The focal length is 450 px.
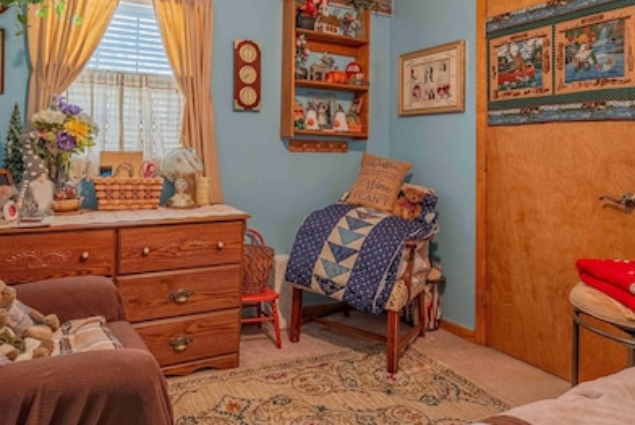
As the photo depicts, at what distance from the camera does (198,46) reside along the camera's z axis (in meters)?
2.90

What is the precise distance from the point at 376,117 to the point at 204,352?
230cm

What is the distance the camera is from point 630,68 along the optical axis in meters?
2.41

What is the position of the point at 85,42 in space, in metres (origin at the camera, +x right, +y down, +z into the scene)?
(-1.41, -1.03, 2.56)

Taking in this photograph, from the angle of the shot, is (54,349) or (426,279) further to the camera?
(426,279)

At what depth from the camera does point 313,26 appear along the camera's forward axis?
333 cm

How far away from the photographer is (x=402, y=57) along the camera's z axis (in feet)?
12.0

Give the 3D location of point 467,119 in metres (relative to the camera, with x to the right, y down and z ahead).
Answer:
(1.03, -0.66, 3.22)

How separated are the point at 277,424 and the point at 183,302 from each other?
2.55ft

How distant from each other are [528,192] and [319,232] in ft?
4.26

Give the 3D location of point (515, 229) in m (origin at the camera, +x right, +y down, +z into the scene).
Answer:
(1.23, 0.09, 2.98)

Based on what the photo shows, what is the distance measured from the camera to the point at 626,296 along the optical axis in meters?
1.82

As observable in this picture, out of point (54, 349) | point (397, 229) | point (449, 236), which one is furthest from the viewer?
point (449, 236)

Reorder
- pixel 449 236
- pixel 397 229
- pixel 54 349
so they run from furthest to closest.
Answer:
1. pixel 449 236
2. pixel 397 229
3. pixel 54 349

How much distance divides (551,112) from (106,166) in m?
2.67

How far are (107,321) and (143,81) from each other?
165cm

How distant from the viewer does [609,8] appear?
97.1 inches

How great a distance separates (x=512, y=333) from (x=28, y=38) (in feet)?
11.2

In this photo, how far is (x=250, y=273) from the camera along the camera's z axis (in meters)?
2.92

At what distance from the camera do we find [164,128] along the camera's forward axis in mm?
2914

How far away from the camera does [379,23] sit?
3.72 metres

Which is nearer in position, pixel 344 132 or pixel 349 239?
pixel 349 239

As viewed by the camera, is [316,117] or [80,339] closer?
[80,339]
